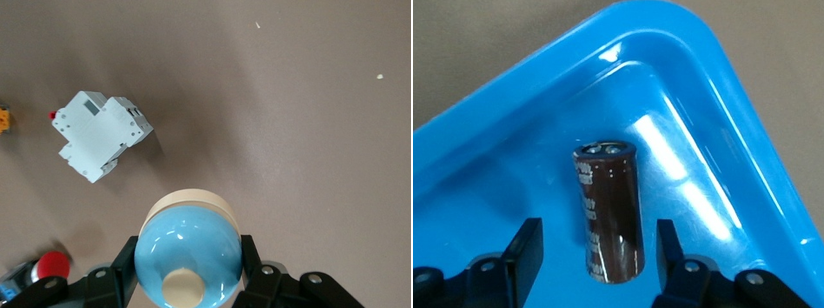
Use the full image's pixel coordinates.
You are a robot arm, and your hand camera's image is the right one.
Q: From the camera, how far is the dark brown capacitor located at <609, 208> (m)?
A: That's 0.147 meters.
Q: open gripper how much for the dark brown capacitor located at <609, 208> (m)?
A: Somewhere near 0.024 meters.
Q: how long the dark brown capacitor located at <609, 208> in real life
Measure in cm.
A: Estimated 6.6 centimeters.
